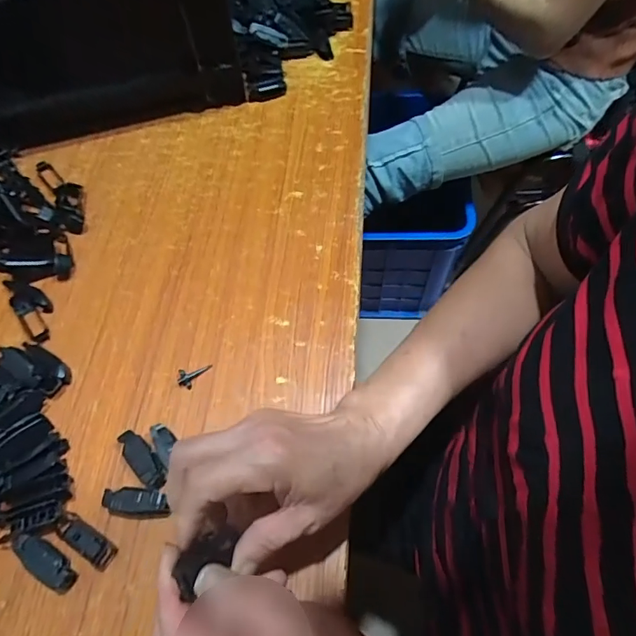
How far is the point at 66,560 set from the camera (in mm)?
318

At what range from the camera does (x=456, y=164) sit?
72.9 centimetres

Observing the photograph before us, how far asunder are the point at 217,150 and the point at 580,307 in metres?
0.421

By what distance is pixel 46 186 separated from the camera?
0.511 meters

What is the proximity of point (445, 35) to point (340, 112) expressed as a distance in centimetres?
44.7

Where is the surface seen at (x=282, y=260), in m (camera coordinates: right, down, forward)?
(-0.035, -0.057, 0.446)

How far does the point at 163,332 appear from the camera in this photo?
416mm

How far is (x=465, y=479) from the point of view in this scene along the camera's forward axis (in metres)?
0.360

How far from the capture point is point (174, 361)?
1.306 ft

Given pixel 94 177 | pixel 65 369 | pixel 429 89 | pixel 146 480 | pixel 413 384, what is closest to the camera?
pixel 413 384

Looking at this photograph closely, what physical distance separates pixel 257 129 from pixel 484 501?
460 millimetres

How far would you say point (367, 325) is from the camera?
3.480ft

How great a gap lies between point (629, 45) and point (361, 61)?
0.382 meters

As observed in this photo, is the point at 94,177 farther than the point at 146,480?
Yes

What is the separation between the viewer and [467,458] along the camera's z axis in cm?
36.7

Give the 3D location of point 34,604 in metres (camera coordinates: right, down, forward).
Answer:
(-0.200, 0.202, 0.307)

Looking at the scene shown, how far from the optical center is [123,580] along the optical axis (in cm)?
31.3

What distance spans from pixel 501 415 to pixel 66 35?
20.91 inches

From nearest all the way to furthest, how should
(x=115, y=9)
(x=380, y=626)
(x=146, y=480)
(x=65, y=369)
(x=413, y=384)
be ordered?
1. (x=413, y=384)
2. (x=146, y=480)
3. (x=65, y=369)
4. (x=115, y=9)
5. (x=380, y=626)

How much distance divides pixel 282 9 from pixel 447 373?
1.702 feet

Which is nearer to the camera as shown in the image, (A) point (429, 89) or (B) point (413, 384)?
(B) point (413, 384)

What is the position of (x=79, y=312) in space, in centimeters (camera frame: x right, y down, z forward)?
(-22.7, -0.4, 42.7)

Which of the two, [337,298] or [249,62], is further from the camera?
[249,62]
